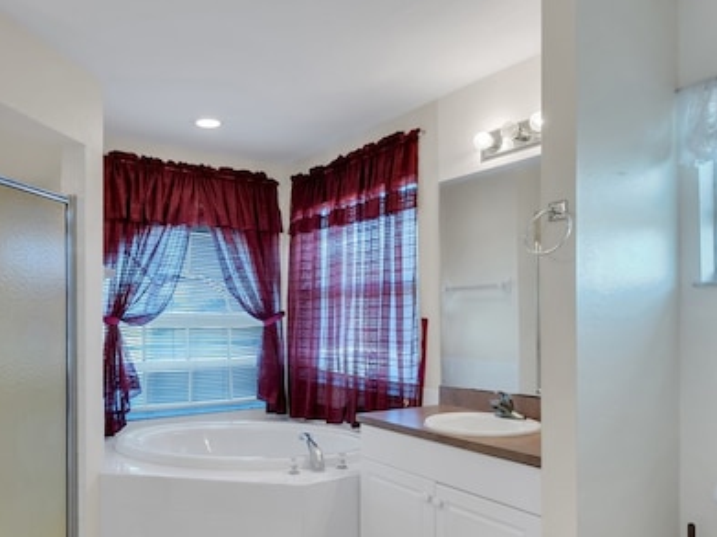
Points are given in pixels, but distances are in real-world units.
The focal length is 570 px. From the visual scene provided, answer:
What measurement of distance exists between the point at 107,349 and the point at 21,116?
161 cm

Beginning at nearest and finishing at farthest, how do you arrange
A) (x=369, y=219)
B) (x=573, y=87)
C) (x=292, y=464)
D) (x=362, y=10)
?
(x=573, y=87) → (x=362, y=10) → (x=292, y=464) → (x=369, y=219)

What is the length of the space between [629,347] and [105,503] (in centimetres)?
230

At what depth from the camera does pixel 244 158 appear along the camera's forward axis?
3987 millimetres

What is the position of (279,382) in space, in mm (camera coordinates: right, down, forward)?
(-565, 808, 3952)

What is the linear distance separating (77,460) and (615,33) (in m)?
2.70

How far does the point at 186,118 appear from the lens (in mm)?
3212

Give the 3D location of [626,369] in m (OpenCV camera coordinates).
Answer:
(0.84, 0.32, 1.83)

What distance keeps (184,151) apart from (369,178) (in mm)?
1286

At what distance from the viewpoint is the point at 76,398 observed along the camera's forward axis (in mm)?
2508

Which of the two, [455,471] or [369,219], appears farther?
[369,219]

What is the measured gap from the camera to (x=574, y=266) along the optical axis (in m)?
1.73

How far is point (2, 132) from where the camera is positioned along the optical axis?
92.7 inches

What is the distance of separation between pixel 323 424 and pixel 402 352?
33.7 inches

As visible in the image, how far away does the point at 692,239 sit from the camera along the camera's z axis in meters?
2.03

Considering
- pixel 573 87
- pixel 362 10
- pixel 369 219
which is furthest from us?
pixel 369 219

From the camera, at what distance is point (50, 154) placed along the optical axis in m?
2.65

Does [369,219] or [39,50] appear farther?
[369,219]

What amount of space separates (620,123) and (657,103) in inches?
9.5

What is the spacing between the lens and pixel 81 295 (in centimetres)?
257

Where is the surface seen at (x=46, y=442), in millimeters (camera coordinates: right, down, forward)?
(-1368, 762, 2359)

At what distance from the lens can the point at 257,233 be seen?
397 cm

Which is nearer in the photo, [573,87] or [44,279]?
[573,87]
